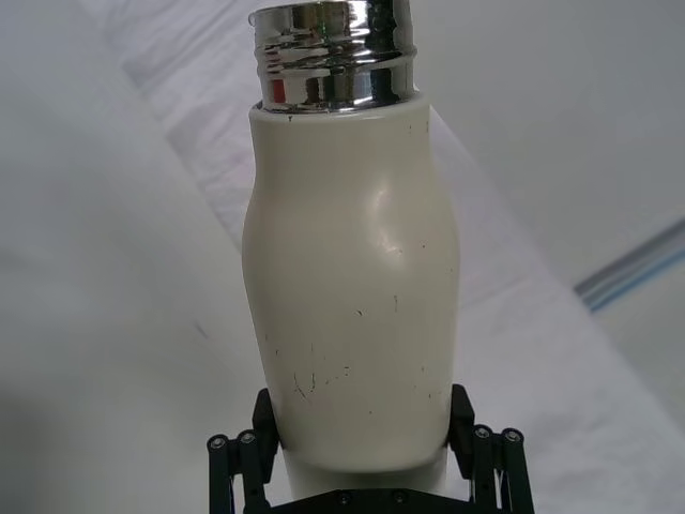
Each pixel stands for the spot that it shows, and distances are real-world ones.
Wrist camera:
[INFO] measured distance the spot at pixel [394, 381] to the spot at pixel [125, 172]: 40.8 centimeters
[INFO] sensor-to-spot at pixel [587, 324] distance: 49.9 centimeters
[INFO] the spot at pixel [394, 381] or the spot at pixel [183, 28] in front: the spot at pixel [394, 381]
